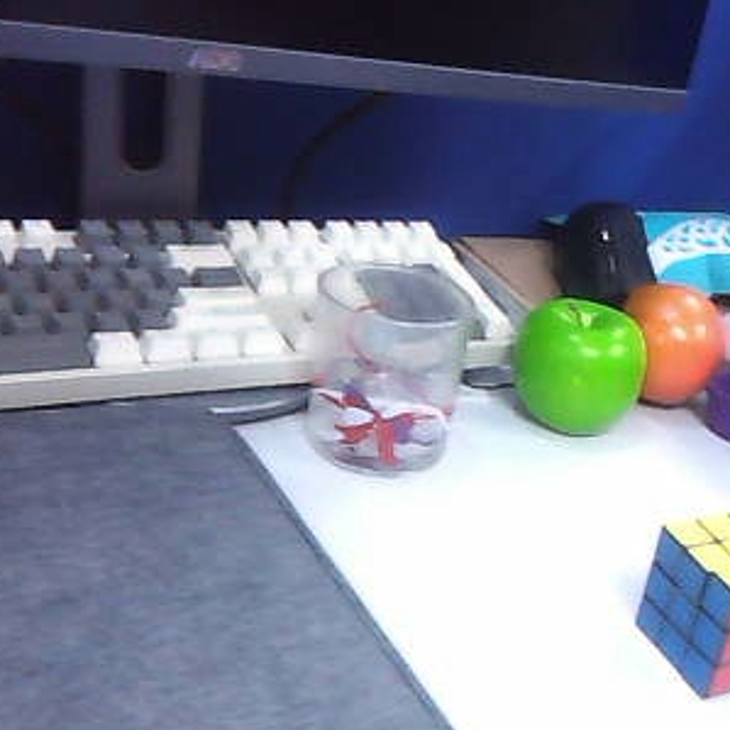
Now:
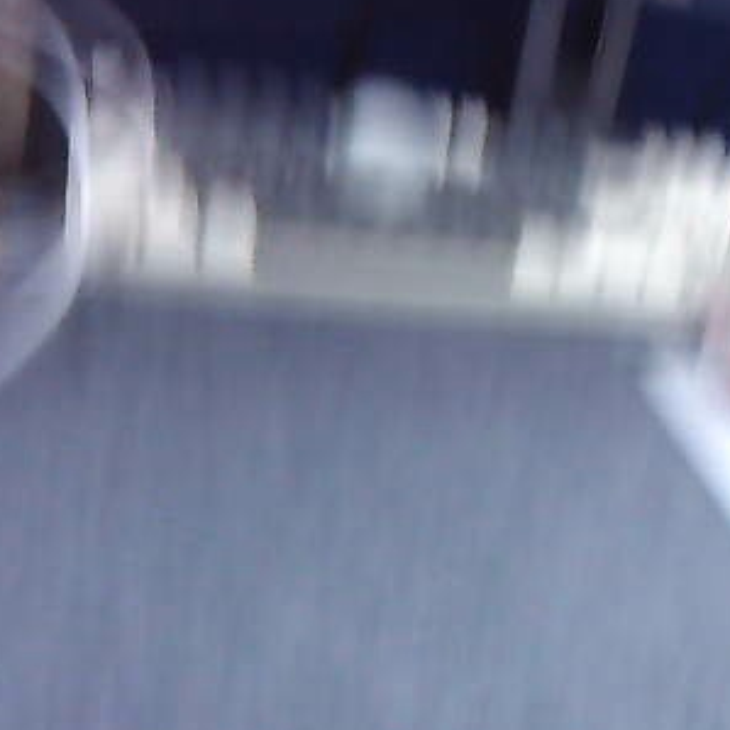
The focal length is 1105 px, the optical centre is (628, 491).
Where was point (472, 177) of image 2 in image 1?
[45, 249]
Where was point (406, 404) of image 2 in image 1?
out of view
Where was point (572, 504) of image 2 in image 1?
[162, 585]
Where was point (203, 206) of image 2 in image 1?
out of view
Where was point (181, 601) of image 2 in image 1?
out of view
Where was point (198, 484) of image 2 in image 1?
out of view
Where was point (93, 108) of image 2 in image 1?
out of view
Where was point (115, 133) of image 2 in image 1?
out of view
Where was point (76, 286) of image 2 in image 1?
out of view
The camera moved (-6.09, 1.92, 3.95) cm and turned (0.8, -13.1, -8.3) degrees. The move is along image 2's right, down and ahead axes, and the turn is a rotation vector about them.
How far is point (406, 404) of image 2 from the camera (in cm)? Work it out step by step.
Match in image 1: out of view, so can't triangulate
Depth by eye ≈ 45.2 cm
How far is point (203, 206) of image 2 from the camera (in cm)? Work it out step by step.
Match in image 1: out of view, so can't triangulate
Depth by eye ≈ 51.5 cm
